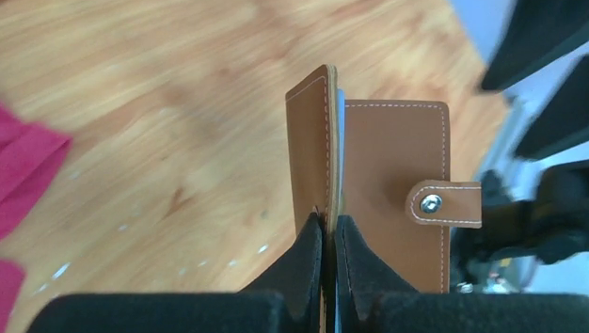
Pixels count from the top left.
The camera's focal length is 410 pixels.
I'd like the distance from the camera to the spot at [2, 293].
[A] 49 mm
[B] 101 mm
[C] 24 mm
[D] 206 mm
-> D
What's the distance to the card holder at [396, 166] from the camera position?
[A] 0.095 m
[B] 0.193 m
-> B
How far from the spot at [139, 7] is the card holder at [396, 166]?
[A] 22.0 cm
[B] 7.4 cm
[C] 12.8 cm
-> A
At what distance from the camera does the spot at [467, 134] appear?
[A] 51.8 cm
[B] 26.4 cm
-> A
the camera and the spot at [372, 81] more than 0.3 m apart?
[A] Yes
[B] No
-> A
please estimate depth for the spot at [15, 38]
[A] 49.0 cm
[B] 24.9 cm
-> B
